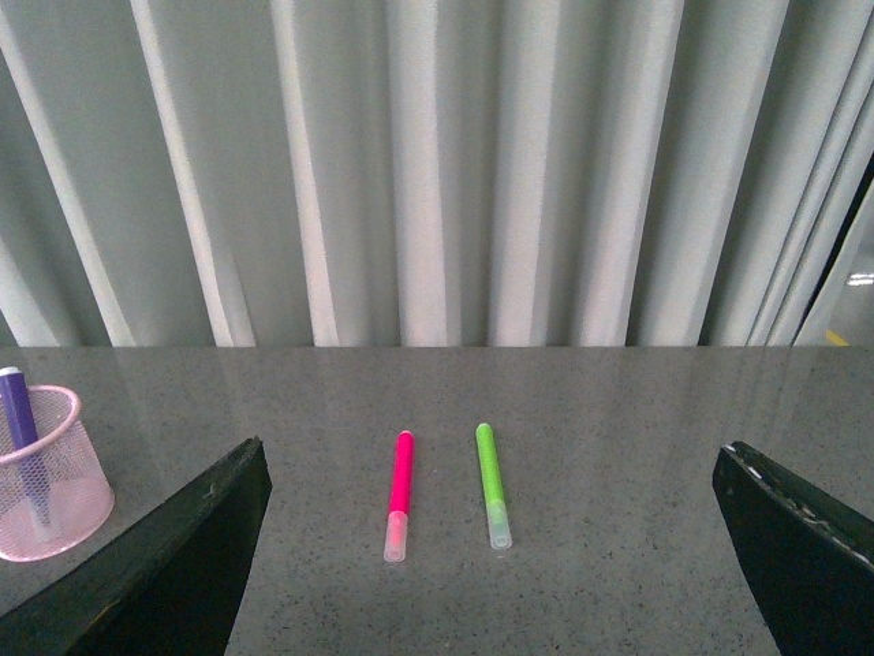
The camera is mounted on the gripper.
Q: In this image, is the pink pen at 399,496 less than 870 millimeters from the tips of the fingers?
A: Yes.
